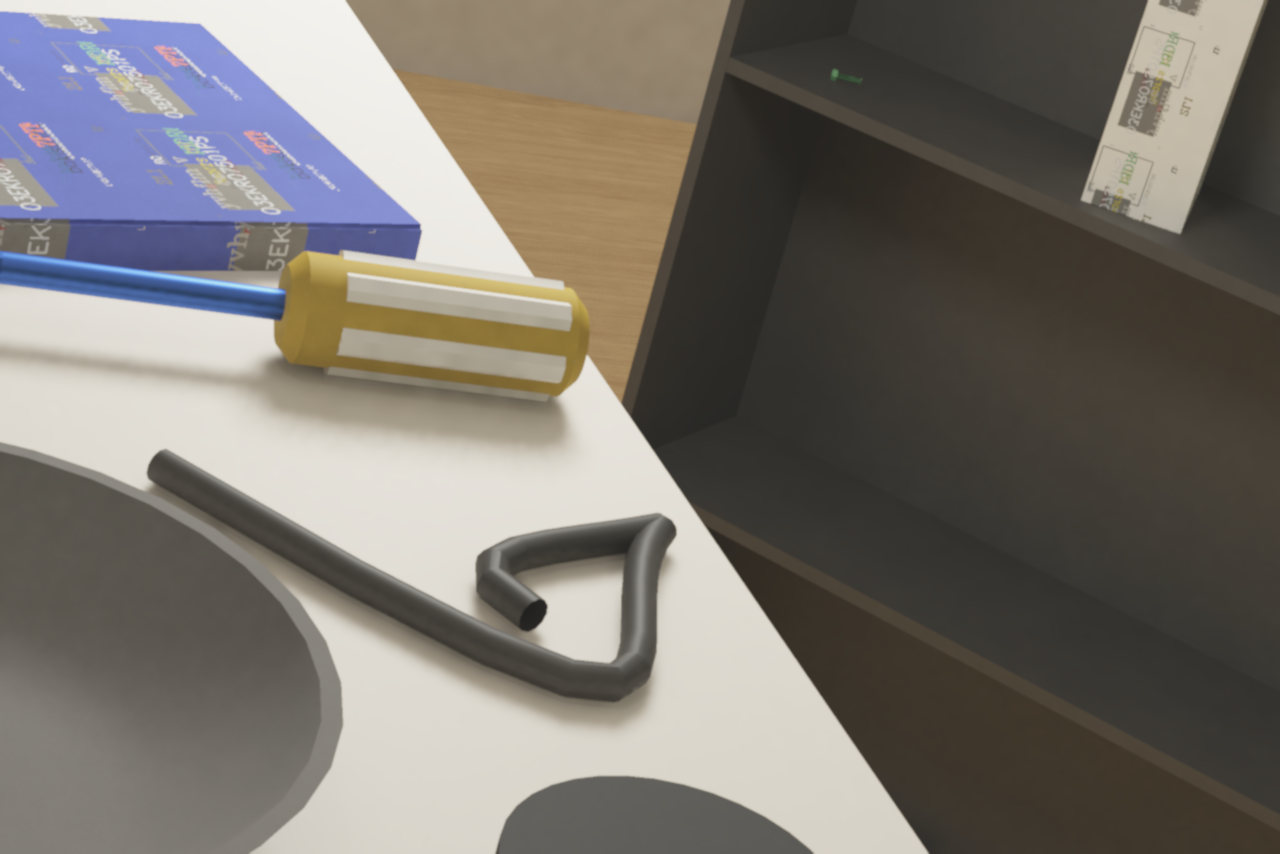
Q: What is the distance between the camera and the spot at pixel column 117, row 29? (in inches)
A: 24.5
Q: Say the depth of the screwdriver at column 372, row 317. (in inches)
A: 19.4
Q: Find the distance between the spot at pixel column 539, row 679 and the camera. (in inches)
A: 16.2
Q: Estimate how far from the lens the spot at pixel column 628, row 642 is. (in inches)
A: 16.7
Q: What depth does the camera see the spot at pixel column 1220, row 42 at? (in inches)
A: 58.7
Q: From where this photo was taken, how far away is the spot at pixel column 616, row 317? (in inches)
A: 110.6
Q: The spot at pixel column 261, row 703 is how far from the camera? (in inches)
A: 14.3
